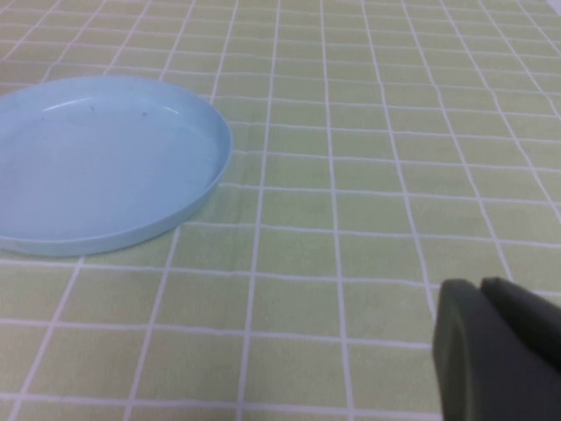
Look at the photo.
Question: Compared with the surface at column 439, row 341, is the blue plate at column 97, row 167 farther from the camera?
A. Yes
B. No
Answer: A.

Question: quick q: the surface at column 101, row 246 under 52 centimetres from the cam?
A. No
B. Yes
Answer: B.

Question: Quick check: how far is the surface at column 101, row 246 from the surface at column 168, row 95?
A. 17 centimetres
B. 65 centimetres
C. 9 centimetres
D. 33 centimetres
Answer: A.

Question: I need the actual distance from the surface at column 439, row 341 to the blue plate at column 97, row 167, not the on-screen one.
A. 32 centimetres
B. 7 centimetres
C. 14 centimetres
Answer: A.

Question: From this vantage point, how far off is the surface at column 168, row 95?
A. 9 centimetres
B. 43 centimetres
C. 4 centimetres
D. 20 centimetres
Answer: B.

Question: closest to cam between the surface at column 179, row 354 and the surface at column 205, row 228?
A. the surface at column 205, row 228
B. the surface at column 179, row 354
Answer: B.

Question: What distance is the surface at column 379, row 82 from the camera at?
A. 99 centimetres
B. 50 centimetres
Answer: B.

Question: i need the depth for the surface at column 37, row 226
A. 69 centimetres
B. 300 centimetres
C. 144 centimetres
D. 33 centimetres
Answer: D.

